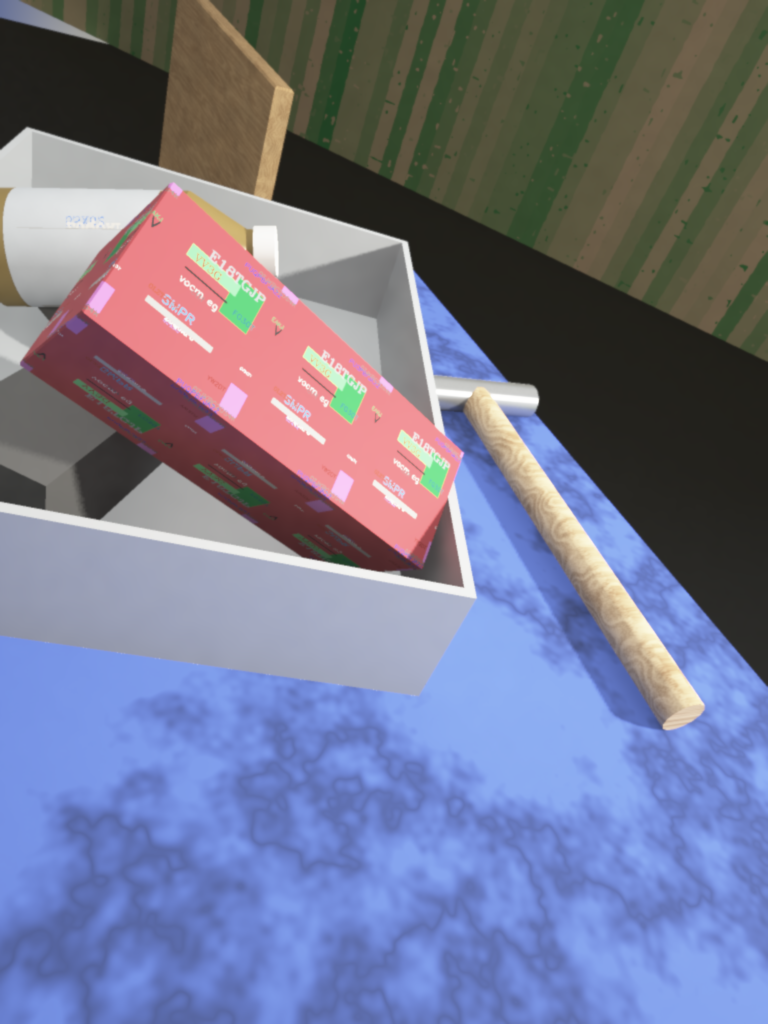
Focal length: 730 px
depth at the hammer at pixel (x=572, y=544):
463 mm.
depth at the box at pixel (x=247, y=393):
295 mm.
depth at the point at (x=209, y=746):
312 mm.
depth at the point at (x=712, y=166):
3295 mm.
